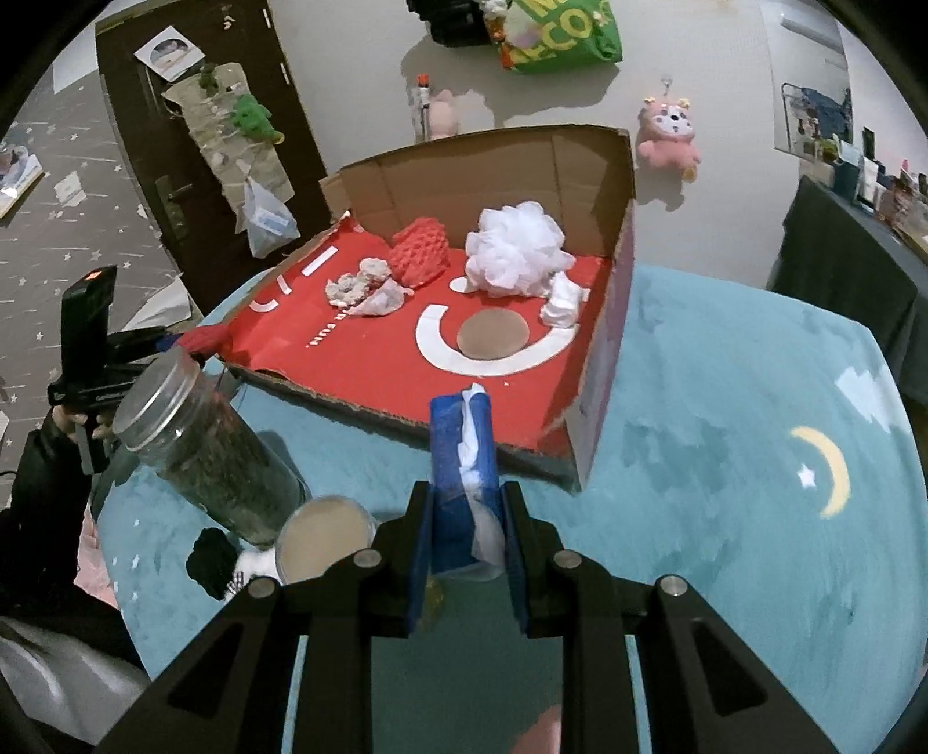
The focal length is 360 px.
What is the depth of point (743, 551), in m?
0.13
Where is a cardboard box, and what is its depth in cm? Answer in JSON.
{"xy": [575, 171], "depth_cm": 26.6}
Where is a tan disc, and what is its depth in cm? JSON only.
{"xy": [494, 333], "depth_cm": 26.2}
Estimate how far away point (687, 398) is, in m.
0.20
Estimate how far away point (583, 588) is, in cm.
6.4
